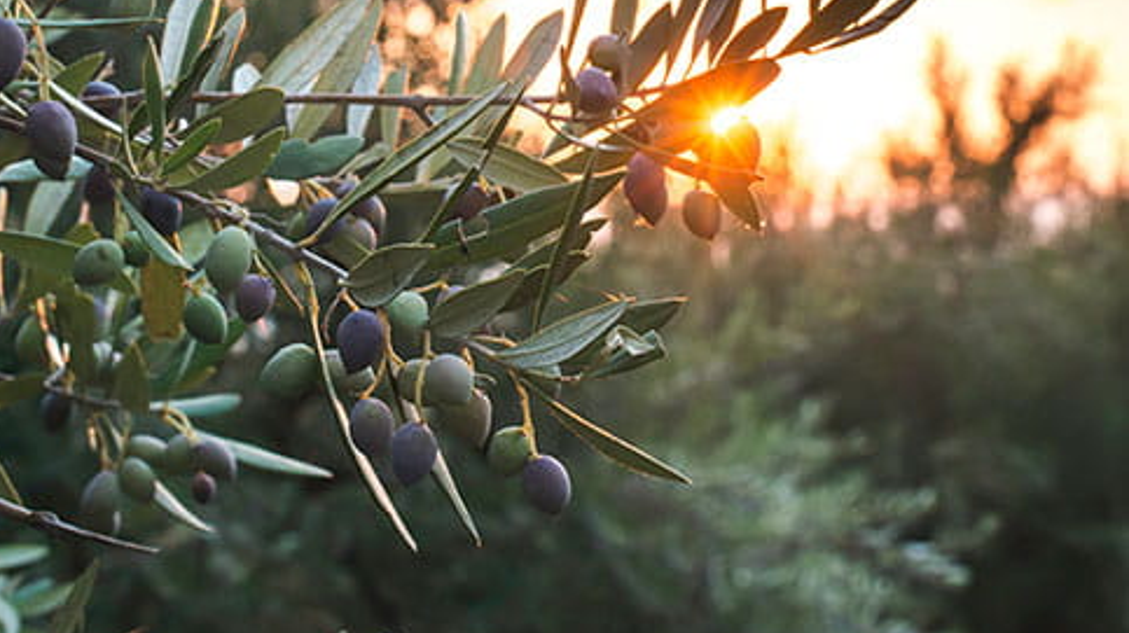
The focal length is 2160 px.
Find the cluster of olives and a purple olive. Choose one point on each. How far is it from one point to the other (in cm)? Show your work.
Cluster of olives: pixel (417, 388), depth ≈ 60.4 cm
Purple olive: pixel (52, 136), depth ≈ 59.1 cm
Offset across the image ≈ 12.2 cm
Depth offset = 60.4 − 59.1 = 1.3 cm
Straight-line distance = √(offset across the image² + depth offset²) = √(12.2² + 1.3²) = 12.3 cm
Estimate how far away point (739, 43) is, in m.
0.636
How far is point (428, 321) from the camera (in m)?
0.613
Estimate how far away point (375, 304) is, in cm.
60.5
